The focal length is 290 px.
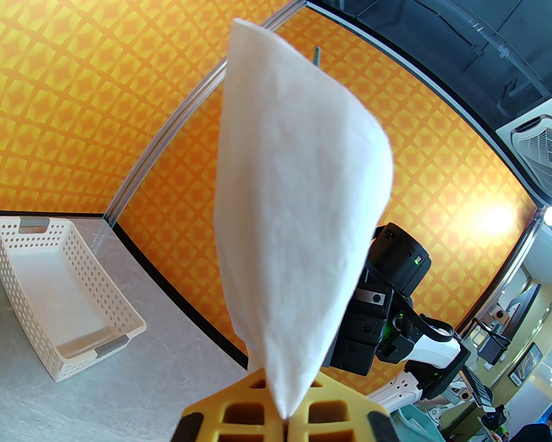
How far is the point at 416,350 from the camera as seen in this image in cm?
31.2

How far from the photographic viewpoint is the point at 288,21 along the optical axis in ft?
2.350

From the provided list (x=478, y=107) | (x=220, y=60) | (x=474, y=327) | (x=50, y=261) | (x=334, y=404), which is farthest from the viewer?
(x=478, y=107)

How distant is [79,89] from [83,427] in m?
0.607

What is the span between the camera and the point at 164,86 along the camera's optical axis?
63.5cm

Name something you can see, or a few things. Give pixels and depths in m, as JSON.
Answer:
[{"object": "paper napkin", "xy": [298, 194], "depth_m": 0.057}]

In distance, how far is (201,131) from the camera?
77.0cm

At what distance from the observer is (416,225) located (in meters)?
0.685

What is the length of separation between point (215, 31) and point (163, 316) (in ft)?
2.418

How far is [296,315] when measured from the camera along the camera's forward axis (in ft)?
0.194

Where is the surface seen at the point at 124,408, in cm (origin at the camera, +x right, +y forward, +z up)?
(-24.5, 33.9, -28.3)

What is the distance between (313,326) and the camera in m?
0.059

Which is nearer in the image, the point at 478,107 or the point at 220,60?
the point at 220,60

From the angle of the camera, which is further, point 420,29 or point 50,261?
point 420,29

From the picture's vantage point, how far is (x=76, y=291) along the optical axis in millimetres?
454

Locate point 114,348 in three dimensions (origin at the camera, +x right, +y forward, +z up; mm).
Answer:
(-245, 350, -176)

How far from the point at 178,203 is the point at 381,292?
69.5 centimetres

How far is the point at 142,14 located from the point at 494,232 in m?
1.025
